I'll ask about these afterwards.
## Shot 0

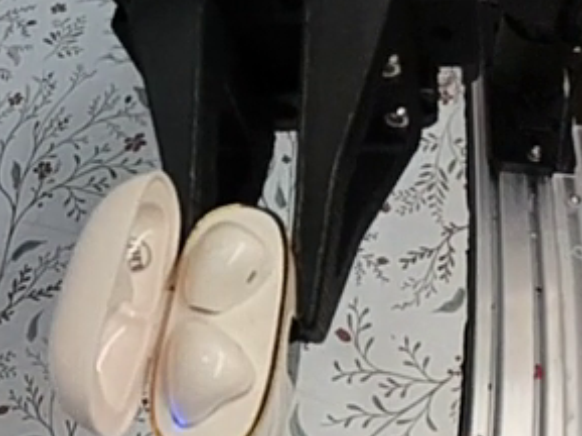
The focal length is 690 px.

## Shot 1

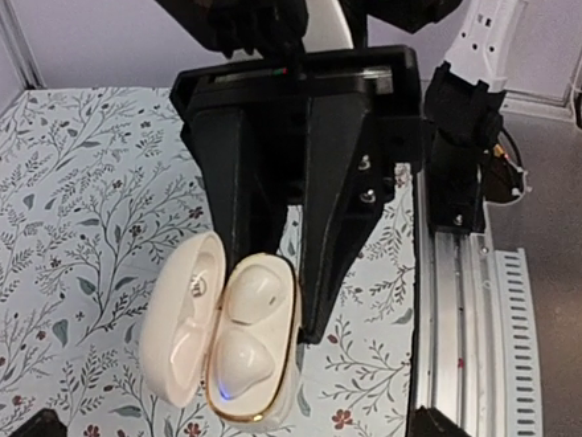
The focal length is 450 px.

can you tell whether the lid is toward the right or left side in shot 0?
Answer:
Left.
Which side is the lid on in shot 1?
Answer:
Left.
